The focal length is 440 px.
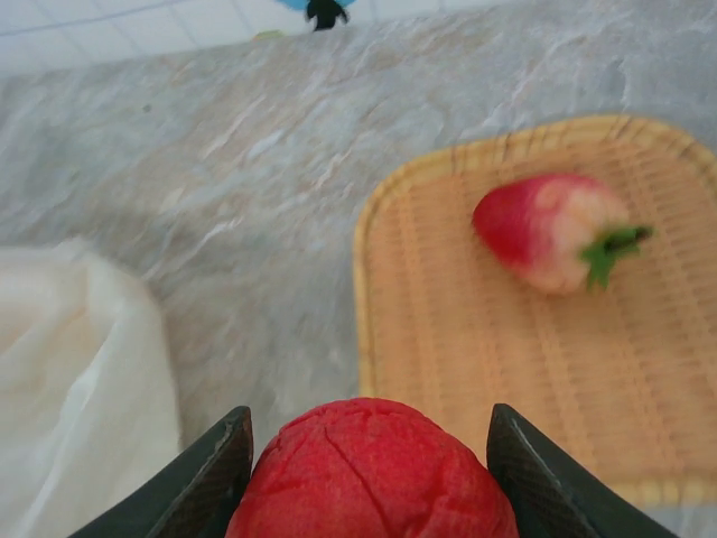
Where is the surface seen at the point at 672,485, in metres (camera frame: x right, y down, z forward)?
(0.125, 0.087, 0.175)

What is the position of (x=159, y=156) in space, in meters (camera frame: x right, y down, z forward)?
(-0.182, -0.101, 0.390)

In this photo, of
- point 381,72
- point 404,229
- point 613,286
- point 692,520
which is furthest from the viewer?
point 381,72

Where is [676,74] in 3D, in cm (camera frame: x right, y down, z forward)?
(19.7, -12.2, 27.2)

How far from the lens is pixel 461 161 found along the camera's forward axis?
269 mm

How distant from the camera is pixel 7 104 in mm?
511

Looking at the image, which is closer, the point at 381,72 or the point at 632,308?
the point at 632,308

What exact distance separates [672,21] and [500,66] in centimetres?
11.1

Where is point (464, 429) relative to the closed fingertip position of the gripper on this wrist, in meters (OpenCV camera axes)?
(0.048, 0.044, 0.120)

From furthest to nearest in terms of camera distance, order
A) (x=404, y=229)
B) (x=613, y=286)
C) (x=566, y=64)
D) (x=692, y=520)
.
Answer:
(x=566, y=64), (x=404, y=229), (x=613, y=286), (x=692, y=520)

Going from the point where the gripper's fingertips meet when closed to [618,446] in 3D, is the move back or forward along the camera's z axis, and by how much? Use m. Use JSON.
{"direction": "forward", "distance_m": 0.098}

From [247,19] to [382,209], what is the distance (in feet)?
0.944

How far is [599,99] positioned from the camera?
28.1 centimetres

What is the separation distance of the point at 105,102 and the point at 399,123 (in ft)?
1.073

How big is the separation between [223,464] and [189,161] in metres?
0.348

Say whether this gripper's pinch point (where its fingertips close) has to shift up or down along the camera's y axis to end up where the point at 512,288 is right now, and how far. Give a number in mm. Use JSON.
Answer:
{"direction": "up", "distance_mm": 24}

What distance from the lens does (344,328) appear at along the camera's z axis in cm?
27.2

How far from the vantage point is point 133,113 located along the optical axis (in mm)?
428

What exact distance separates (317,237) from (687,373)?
0.220m

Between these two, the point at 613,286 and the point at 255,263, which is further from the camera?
the point at 255,263

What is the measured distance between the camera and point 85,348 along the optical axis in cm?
22.5

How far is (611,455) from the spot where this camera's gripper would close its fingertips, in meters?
0.152

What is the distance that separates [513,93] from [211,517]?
30.9cm

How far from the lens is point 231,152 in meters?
0.364

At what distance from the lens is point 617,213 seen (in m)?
0.200

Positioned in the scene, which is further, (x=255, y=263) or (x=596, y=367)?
(x=255, y=263)

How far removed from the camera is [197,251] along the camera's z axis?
1.090 feet
